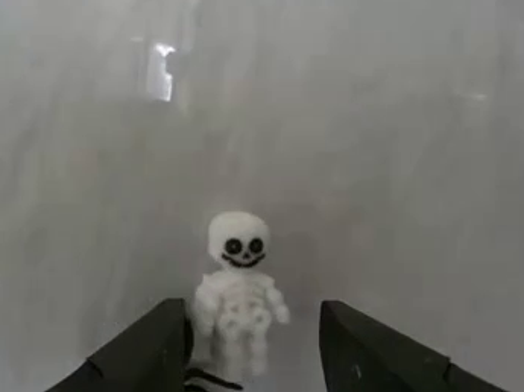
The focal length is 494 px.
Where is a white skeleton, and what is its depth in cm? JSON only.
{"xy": [236, 288], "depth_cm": 10.5}
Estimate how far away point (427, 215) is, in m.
0.12
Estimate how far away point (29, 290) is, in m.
0.10
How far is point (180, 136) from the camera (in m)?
0.10
